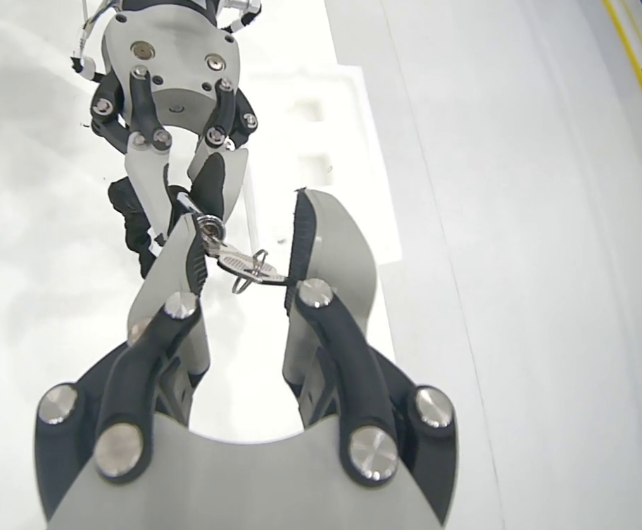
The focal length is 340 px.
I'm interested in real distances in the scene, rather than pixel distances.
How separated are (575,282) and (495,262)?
47.5cm

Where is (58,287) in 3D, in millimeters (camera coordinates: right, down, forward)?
(-308, 30, 352)

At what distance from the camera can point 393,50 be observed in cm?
137.4

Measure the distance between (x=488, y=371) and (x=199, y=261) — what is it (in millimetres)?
1492

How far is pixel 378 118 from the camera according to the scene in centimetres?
131.7

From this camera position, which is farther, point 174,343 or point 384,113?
point 384,113

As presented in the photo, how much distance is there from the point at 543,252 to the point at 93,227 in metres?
1.726

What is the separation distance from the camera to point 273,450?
6.3 centimetres

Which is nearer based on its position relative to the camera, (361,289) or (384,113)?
(361,289)

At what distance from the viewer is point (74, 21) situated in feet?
1.198

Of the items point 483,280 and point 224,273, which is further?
point 483,280

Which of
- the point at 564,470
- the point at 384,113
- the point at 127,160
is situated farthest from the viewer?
the point at 564,470

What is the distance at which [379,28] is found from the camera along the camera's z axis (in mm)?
1357

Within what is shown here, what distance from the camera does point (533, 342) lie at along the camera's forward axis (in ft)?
4.940

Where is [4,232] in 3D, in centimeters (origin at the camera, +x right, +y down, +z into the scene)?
(-37.0, -3.2, 32.9)

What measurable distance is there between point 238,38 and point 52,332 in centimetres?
47.9

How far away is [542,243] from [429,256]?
24.25 inches

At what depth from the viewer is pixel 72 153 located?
36.3 cm

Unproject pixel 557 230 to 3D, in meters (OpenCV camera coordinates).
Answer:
(1.052, -0.158, 1.646)

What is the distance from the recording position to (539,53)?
1763 millimetres

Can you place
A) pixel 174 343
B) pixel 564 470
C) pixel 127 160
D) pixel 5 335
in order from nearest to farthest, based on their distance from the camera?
pixel 174 343 < pixel 127 160 < pixel 5 335 < pixel 564 470

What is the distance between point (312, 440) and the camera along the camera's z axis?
66 mm

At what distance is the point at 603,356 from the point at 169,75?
206.9cm
